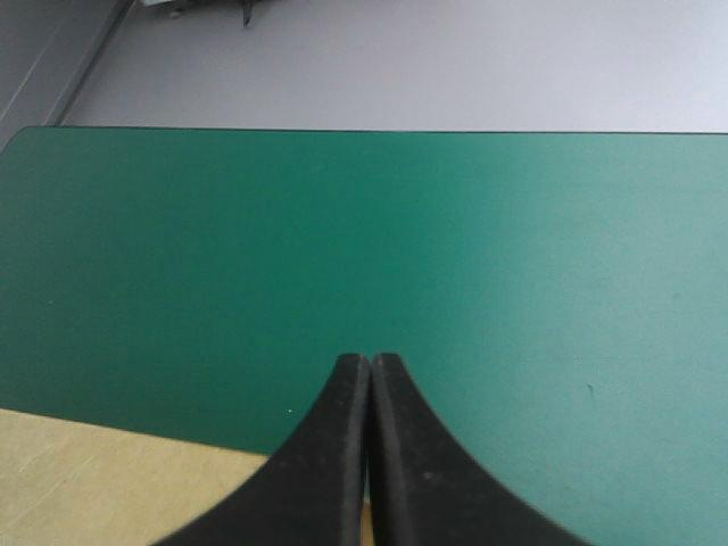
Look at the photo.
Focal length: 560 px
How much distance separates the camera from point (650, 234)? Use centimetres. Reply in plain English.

Relative to the camera, point (650, 234) sits at a depth of 42.7cm.

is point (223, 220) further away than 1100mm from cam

No.

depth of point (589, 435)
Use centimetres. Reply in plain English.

The camera sees point (589, 435) at a depth of 37.1cm.

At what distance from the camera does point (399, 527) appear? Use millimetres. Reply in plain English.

Point (399, 527) has a depth from the camera of 63mm.

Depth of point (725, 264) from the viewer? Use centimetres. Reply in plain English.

The depth of point (725, 264) is 39.7cm.

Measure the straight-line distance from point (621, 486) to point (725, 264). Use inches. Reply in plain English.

Point (725, 264) lies at a distance from point (621, 486) of about 6.7in.

